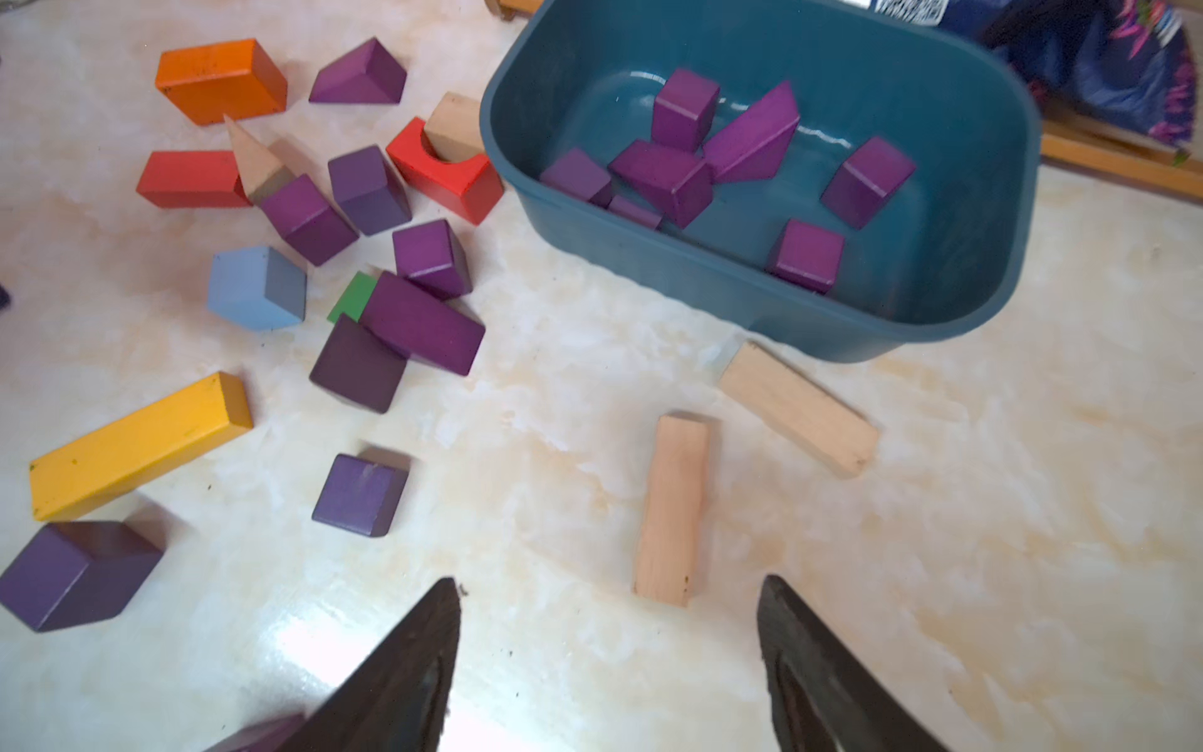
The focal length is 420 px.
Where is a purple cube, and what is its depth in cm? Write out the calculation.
Location: (879, 168)
Opposite edges: (844, 162), (887, 200)
Span in pixels = √((887 − 844)² + (200 − 162)²) = 57 px
Actual span ≈ 3.0 cm
Distance from the camera = focal length × actual span ÷ span in pixels = 420 × 3.0 ÷ 57 = 22.1 cm
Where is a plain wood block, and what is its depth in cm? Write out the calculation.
Location: (791, 403)
Opposite edges: (783, 435), (818, 386)
Span in pixels = √((818 − 783)² + (435 − 386)²) = 60 px
Actual span ≈ 2.9 cm
Distance from the camera = focal length × actual span ÷ span in pixels = 420 × 2.9 ÷ 60 = 20.3 cm
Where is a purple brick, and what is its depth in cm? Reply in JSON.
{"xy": [369, 192], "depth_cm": 23.2}
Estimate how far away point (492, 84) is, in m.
0.205
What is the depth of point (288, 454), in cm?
21.7
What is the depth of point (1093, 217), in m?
0.253
